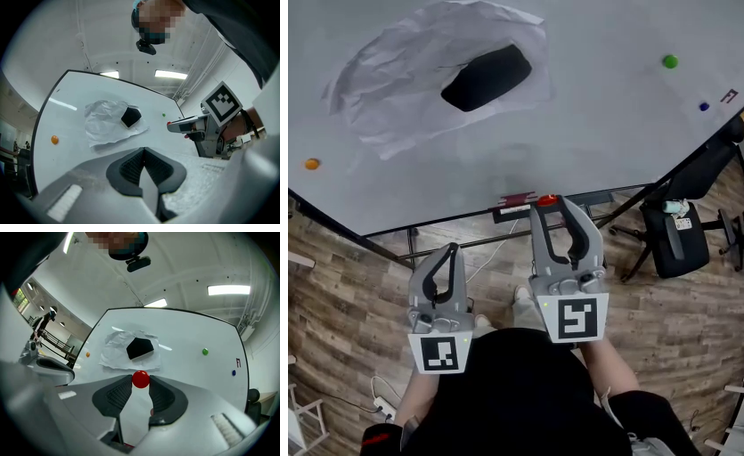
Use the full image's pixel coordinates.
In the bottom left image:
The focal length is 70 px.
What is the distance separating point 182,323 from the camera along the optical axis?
0.338 m

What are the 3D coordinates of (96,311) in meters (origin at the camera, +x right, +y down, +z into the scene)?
(-2.138, -1.546, 2.651)

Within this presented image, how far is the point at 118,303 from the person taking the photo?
2.430 m

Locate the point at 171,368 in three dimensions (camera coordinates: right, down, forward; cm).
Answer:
(12.5, 10.3, 24.2)

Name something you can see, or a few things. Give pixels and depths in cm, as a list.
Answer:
- whiteboard (187, 337): 29.1 cm
- round red magnet (140, 379): 10.4 cm

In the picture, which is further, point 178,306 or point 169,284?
point 178,306

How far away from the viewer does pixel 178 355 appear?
26.0 centimetres

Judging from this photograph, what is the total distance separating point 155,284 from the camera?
5.669 feet

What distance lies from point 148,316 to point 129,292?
2.215 meters

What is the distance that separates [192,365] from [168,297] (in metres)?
2.559

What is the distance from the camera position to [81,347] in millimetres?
399

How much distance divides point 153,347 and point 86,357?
1.355 feet

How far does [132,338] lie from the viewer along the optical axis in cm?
34.1

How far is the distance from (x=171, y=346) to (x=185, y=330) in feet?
0.440

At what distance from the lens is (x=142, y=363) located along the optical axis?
0.272 metres

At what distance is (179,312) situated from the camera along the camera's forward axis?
0.383 metres
